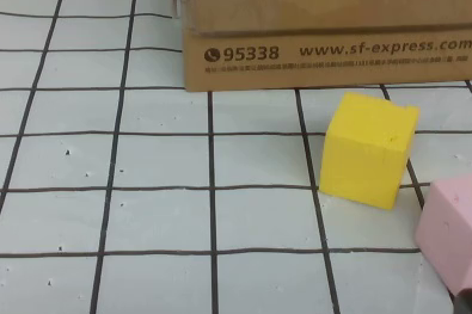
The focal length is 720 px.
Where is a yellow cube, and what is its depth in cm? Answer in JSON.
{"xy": [368, 137], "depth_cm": 32.0}
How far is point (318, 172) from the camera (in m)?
0.36
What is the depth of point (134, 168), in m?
0.36
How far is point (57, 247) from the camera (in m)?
0.32
